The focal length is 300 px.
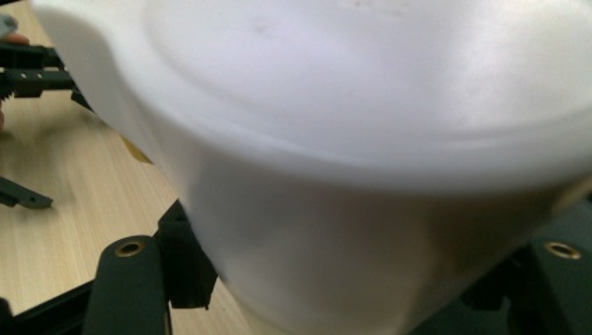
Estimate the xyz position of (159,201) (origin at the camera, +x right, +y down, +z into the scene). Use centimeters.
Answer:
(-11.1, 2.8, 24.7)

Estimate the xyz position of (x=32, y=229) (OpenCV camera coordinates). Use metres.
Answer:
(-0.203, 0.048, 0.233)

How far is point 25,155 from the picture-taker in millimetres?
273

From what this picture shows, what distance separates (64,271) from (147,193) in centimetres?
7.7

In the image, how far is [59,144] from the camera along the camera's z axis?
27.9 centimetres

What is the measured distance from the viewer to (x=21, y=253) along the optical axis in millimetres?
222

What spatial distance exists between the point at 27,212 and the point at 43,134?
0.085m

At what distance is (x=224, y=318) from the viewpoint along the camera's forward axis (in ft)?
0.643

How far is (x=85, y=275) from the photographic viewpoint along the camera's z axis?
21.7 cm

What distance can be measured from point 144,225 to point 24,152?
14.7 centimetres

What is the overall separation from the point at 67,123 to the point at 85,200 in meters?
0.098

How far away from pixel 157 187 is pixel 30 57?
0.203 metres

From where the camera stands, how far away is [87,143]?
281mm

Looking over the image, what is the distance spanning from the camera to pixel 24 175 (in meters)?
0.260

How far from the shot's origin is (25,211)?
0.242 m

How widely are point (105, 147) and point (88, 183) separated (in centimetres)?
3.9

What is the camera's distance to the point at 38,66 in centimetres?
31.0

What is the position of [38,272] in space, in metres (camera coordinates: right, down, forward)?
(-0.183, 0.075, 0.215)
